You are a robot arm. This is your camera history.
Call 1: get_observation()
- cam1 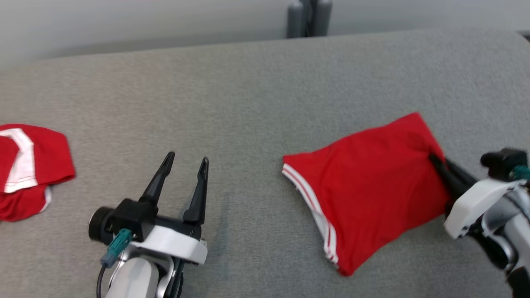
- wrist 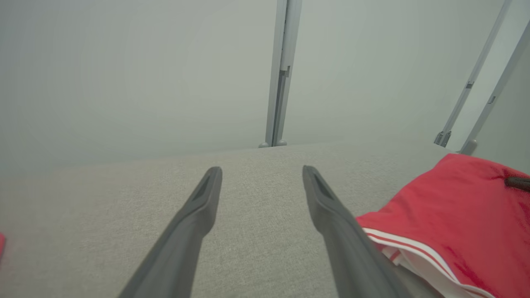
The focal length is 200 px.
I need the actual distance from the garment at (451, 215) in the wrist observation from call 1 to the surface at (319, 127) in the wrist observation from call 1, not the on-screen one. 60.9 cm
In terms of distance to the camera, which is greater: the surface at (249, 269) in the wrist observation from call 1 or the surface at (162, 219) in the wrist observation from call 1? The surface at (162, 219) in the wrist observation from call 1
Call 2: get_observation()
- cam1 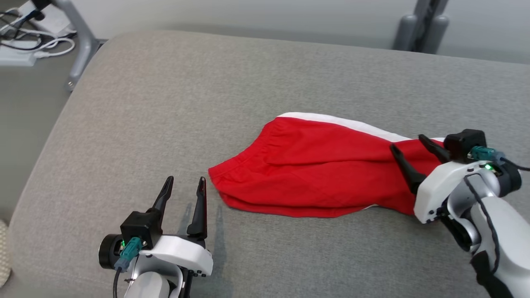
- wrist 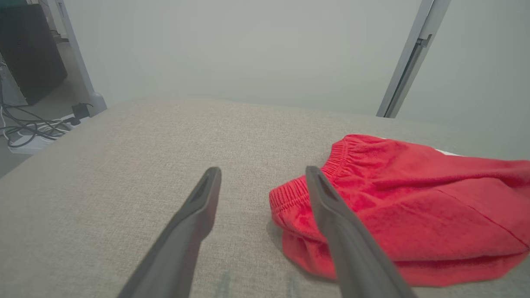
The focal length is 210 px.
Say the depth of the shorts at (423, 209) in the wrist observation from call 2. 15.5 cm
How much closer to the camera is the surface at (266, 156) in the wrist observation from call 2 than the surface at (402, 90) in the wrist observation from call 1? 59.2 cm
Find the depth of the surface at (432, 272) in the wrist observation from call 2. 15.7 cm
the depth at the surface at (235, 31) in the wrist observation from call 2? 60.0 cm
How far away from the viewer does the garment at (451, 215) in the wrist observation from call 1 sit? 22.5 cm
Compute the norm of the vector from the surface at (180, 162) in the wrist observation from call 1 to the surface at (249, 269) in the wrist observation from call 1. 23.3 cm
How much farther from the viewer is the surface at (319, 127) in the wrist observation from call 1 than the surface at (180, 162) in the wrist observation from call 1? 45.2 cm
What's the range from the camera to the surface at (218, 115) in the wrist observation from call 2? 36.5 cm
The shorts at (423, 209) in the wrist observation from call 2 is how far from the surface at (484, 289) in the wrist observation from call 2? 8.8 cm
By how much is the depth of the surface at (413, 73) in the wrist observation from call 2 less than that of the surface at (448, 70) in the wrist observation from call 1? 25.2 cm
